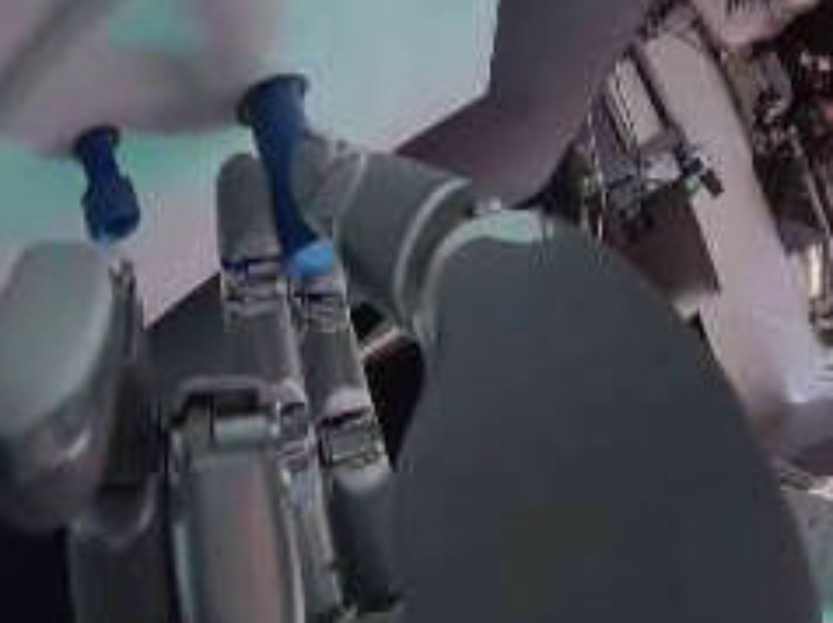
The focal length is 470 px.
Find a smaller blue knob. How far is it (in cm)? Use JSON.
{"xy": [110, 201], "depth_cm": 9.1}
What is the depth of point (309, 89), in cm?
13.9
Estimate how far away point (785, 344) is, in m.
2.574
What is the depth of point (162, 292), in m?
0.202
